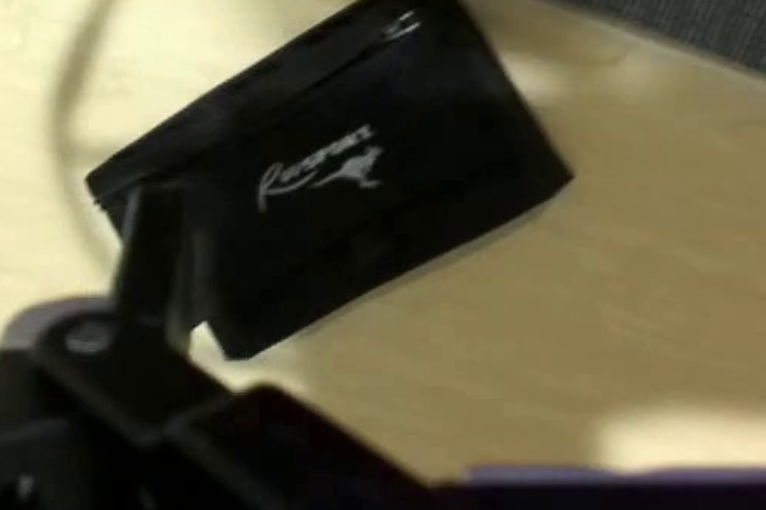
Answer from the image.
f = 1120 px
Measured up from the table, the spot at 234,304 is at 0.6 inches.
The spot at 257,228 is 0.7 inches above the table.
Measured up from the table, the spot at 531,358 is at 0.0 inches.
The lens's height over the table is 16.7 inches.
